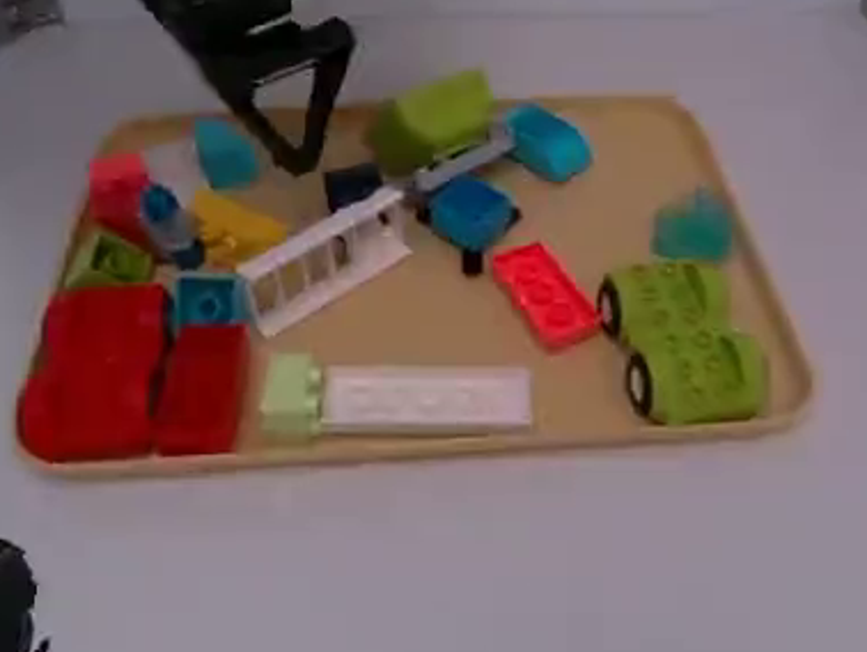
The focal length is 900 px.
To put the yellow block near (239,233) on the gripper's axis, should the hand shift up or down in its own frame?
down
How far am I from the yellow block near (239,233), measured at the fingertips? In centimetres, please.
39.4cm
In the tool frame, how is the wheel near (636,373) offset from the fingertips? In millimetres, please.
right: 82mm, down: 163mm, forward: 290mm
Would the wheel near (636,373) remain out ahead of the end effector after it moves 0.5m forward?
nope
